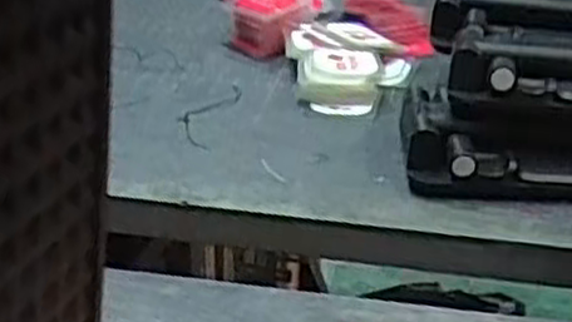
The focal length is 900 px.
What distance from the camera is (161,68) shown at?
0.479 meters

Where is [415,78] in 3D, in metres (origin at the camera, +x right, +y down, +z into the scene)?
(0.069, -0.044, 0.480)

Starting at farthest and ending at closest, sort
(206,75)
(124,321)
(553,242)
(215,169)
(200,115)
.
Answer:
(206,75), (200,115), (215,169), (553,242), (124,321)

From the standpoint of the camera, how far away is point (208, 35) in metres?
0.513

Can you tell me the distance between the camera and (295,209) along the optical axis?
1.153 feet

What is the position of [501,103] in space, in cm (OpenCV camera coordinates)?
(8.5, -2.3, 35.9)

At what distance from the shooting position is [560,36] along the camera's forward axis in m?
0.414

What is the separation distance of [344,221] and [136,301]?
8.9 cm

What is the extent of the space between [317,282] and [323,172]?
0.165 feet

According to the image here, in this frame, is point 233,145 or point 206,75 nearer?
point 233,145

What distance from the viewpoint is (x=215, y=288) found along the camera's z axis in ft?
1.010

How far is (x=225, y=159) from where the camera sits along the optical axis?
1.273ft

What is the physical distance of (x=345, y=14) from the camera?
1.706ft

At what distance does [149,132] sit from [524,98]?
0.165m

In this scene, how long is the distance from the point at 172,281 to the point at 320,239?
6.6 cm

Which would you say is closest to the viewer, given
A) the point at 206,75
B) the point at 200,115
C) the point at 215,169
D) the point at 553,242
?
the point at 553,242

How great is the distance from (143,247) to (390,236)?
0.335 ft

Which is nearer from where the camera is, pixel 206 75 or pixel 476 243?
pixel 476 243

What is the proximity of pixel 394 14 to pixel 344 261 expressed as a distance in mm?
210

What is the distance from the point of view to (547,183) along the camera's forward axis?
354mm

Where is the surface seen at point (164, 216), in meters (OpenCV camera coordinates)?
(-0.049, 0.022, 0.360)

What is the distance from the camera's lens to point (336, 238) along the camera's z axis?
0.347 meters

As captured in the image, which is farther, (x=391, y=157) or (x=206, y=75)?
(x=206, y=75)
